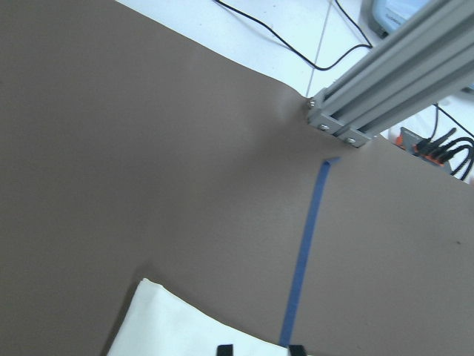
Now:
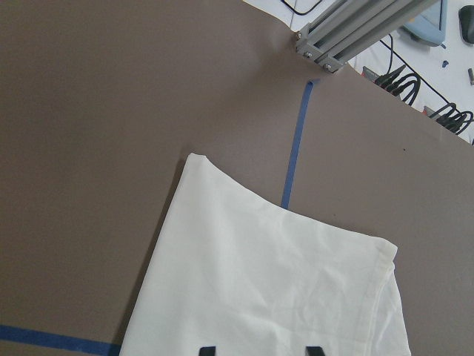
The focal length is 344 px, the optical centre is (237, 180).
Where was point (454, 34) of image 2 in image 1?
out of view
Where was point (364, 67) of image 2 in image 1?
[402, 128]
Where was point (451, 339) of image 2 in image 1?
out of view
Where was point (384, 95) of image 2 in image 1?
[429, 170]
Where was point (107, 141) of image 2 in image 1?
[28, 263]
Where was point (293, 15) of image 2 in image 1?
[313, 71]
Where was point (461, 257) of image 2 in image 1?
out of view
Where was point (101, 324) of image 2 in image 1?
out of view
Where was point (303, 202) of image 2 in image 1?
[313, 332]
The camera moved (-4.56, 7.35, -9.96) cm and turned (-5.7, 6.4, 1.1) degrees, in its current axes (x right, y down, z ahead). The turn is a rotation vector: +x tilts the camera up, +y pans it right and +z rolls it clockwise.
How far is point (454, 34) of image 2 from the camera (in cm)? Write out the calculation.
In image 1: out of view, so can't triangulate
Estimated depth ≈ 84.8 cm
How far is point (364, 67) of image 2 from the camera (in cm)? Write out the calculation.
In image 1: (402, 128)
Lens distortion: small
Corrected for the turn = (402, 128) rotated by (5.7, -6.4, -1.1) degrees = (358, 93)
Disparity in y = 93 - 67 = 26 px
Pixels from centre = 93 - 180 = -87 px
Depth = (focal length × move down - pixels from centre × move ahead) / disparity = (344 × 7.35 - (-87) × (-9.96)) / 26 = (2528.4 - 866.52) / 26 = 1661.88 / 26 = 63.9 cm
